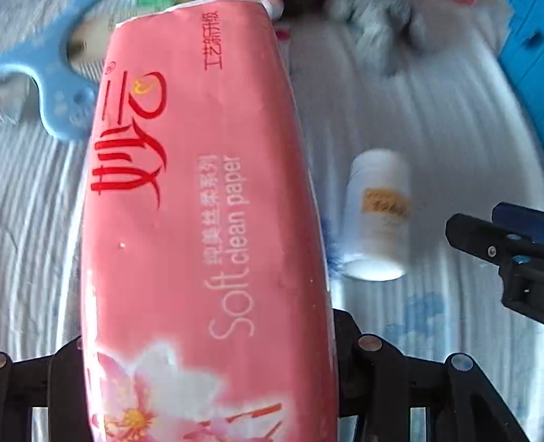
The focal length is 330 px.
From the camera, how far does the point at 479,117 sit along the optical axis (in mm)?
293

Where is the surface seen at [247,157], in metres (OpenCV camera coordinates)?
(-0.006, -0.015, 0.074)

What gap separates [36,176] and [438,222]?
319mm

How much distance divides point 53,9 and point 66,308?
0.376 metres

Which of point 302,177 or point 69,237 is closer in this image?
point 302,177

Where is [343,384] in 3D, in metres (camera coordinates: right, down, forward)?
(0.020, 0.042, 0.075)

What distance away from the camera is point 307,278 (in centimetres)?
6.9

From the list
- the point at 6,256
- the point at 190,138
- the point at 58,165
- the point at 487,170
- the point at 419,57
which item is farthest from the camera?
the point at 419,57

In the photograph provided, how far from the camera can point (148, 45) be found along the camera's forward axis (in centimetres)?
8.3

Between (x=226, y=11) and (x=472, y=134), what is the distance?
293mm

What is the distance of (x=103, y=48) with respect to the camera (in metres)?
0.216

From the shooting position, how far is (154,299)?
0.204ft

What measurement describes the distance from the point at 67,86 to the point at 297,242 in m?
0.219

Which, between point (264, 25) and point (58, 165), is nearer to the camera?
point (264, 25)

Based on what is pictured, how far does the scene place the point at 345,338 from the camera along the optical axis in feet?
0.293

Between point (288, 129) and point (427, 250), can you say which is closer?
point (288, 129)

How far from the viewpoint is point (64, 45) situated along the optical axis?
0.206 meters

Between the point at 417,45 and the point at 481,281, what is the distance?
9.74 inches

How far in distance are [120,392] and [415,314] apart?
20.5cm

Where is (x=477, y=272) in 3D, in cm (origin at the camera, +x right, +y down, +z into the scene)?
(17.0, 4.4, 22.6)

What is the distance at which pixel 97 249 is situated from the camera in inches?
2.54

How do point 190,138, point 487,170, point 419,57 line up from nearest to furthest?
point 190,138, point 487,170, point 419,57

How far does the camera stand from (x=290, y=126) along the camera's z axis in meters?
0.081
